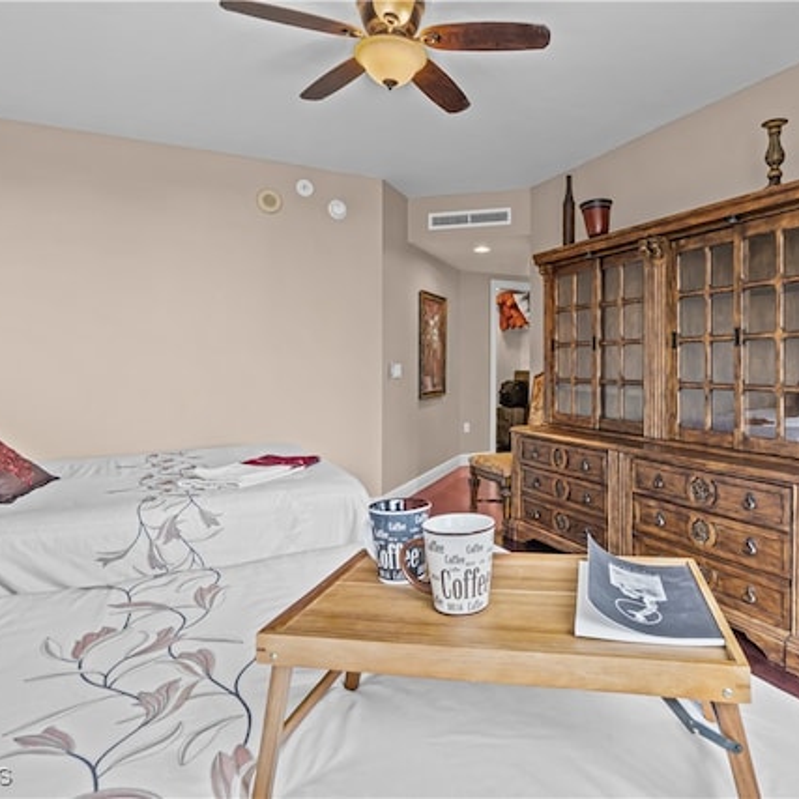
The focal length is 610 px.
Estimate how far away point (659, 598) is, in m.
0.920
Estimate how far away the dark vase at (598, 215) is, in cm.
334.2
